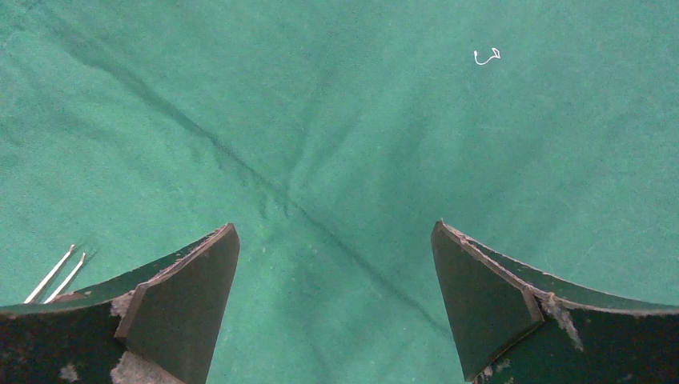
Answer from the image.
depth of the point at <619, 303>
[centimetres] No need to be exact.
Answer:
7 centimetres or so.
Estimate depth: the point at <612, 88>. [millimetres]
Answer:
It's about 238 millimetres away.
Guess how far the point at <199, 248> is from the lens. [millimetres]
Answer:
About 112 millimetres.
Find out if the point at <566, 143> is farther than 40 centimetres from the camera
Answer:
No.
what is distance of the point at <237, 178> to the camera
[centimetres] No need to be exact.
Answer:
The point at <237, 178> sits about 21 centimetres away.
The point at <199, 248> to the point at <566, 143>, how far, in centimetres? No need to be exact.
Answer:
Looks like 24 centimetres.
